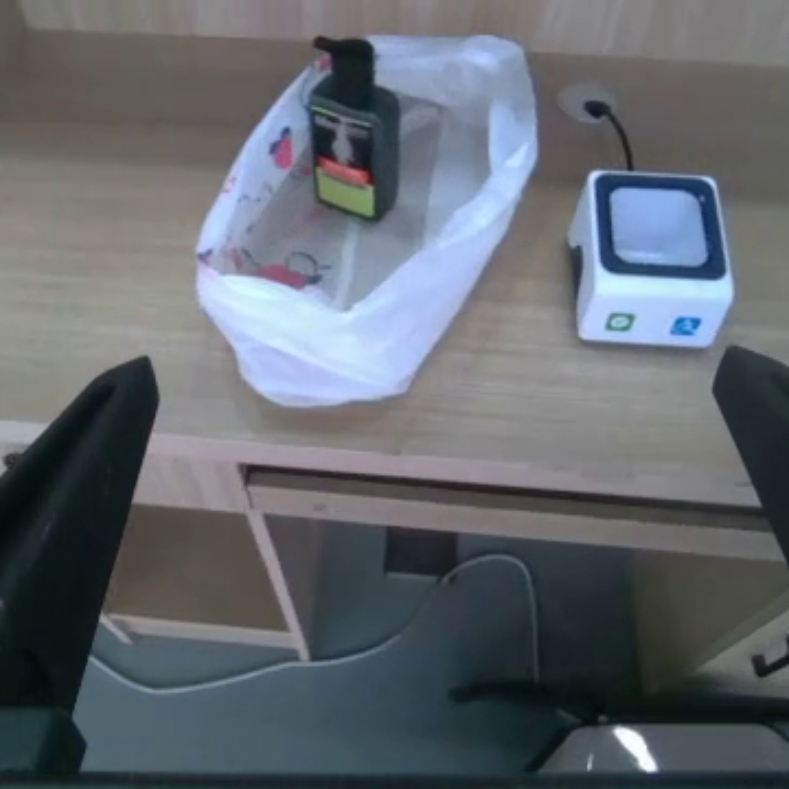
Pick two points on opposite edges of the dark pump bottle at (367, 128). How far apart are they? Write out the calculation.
Real size ≈ 6.3 cm
Endpoints: (312, 128), (397, 128)
Size in the image = 397 - 312 = 85 px
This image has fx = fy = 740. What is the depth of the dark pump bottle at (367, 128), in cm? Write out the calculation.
Depth = focal length · real size / size in the image = 740 · 6.3 / 85 = 54.8 cm
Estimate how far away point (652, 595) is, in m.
1.083
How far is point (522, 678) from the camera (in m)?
1.093
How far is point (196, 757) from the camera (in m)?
1.044
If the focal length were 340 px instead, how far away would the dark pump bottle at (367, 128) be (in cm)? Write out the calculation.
Depth = focal length · real size / size in the image = 340 · 6.3 / 85 = 25.2 cm
